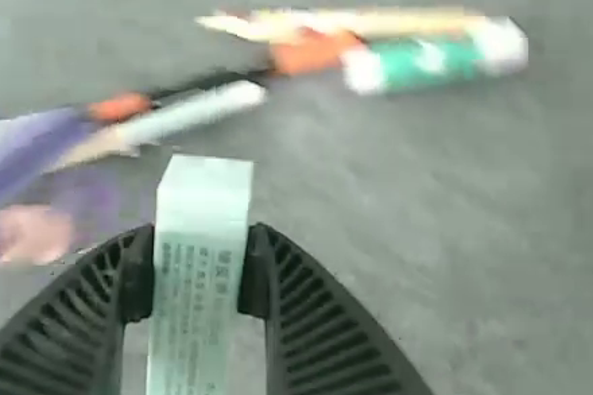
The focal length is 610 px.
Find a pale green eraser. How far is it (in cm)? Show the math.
Position in the image: (193, 294)
Opposite edges: (153, 301), (236, 308)
Apparent span = sqrt((236 - 153)**2 + (308 - 301)**2) = 83 px
True span ~ 1.7 cm
Distance = focal length * true span / apparent span = 610 * 1.7 / 83 = 12.5 cm
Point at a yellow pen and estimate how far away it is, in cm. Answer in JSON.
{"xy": [334, 23], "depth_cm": 31.2}
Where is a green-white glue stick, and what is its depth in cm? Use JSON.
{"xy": [429, 58], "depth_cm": 29.7}
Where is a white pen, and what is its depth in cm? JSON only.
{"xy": [193, 108], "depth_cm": 31.6}
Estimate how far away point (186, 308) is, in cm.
12.5
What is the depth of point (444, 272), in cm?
29.4
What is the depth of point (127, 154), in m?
0.32
